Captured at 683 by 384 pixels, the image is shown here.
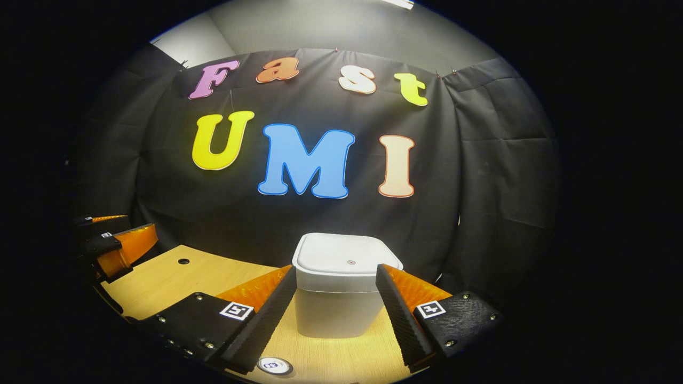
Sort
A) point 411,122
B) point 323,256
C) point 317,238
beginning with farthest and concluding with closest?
point 411,122 > point 317,238 > point 323,256

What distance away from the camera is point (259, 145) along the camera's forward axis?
574mm

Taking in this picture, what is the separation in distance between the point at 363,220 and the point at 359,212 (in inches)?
1.56

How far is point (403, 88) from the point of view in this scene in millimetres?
668

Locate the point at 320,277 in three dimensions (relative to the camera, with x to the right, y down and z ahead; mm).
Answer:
(-25, 142, 234)

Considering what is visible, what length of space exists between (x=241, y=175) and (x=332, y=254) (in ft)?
1.60

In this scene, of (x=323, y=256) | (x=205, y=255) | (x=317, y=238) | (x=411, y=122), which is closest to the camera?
(x=323, y=256)

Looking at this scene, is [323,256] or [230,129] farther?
[230,129]

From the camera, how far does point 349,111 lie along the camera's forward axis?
2.074 feet

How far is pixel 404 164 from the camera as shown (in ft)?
2.22

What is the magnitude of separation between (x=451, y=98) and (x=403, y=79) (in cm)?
34.8

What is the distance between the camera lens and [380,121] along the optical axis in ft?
2.15

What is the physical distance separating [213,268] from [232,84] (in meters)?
0.91

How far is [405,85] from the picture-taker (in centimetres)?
66.9

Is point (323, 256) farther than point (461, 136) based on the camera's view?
No

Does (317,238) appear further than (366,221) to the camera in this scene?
No

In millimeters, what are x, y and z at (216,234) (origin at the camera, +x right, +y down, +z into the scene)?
(-504, 181, 563)

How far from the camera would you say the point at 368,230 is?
680 mm

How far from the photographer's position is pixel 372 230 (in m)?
0.68

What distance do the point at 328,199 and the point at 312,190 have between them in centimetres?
7.1

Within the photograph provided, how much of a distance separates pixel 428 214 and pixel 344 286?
63.1 cm

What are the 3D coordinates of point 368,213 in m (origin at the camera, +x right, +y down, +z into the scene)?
(0.128, 0.080, 0.681)

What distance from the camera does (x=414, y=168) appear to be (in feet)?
2.28
